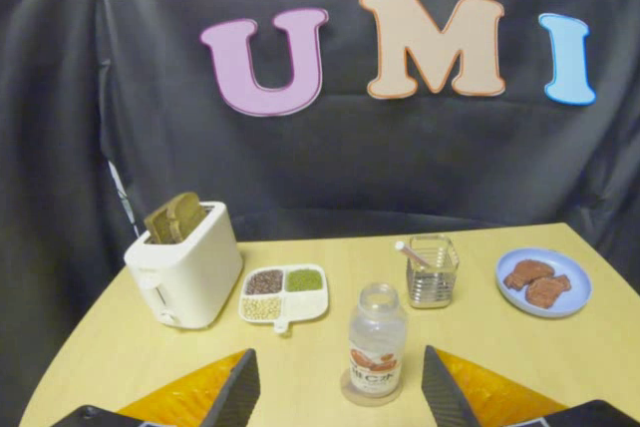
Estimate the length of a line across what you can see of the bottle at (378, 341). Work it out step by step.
Actual span ~ 5.7 cm
Endpoints: (347, 337), (404, 345)
Span in pixels = sqrt((404 - 347)**2 + (345 - 337)**2) = 58 px
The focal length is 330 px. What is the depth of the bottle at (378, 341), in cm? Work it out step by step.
Depth = focal length * actual span / span in pixels = 330 * 5.7 / 58 = 32.4 cm
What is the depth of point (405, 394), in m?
0.368
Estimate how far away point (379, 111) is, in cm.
70.1
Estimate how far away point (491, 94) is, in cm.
67.5
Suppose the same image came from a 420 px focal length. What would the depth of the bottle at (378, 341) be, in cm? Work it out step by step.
Depth = focal length * actual span / span in pixels = 420 * 5.7 / 58 = 41.3 cm
